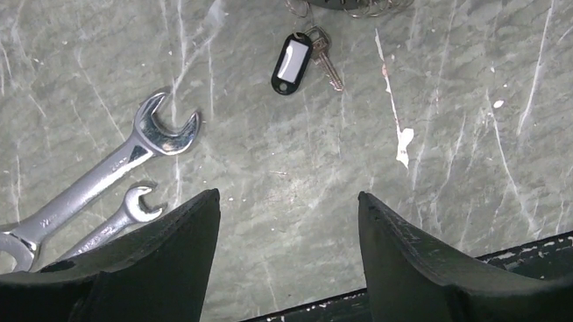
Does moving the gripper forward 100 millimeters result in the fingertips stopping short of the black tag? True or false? True.
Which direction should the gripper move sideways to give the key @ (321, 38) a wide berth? left
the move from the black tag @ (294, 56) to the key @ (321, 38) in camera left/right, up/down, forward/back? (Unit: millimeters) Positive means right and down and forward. 20, -13, -1
